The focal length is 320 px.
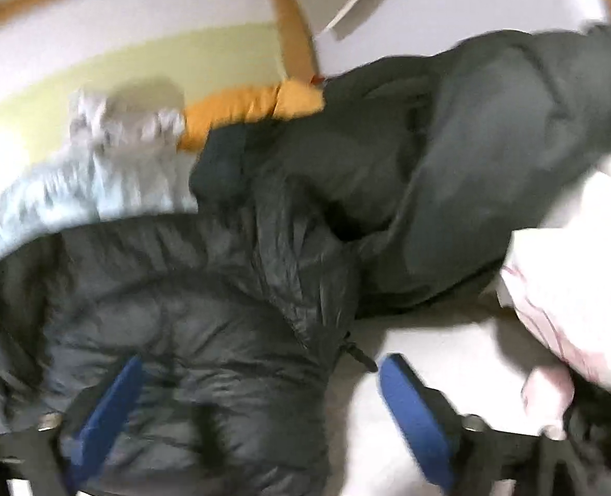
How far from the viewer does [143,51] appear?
0.782 m

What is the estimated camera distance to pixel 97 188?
1.736ft

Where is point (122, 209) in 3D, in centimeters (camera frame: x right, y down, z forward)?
(-35.2, -8.0, 54.4)

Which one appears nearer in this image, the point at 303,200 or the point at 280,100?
the point at 303,200

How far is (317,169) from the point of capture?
9.22 inches

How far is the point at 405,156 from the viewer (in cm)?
23.4

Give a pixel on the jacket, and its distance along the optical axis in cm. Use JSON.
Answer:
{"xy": [209, 332], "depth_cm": 14.9}

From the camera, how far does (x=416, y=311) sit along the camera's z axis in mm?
306

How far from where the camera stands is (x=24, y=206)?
1.559 ft

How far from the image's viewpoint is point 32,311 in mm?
142

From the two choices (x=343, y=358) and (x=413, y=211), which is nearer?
(x=413, y=211)

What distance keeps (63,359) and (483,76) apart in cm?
30.9

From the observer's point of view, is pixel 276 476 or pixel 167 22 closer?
pixel 276 476

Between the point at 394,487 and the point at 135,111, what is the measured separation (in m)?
1.014

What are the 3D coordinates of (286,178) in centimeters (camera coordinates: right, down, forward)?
(-1.2, -4.7, 21.4)

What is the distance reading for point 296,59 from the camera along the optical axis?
0.984 metres

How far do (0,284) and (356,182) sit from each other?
0.858 ft

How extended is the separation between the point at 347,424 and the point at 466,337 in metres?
0.136
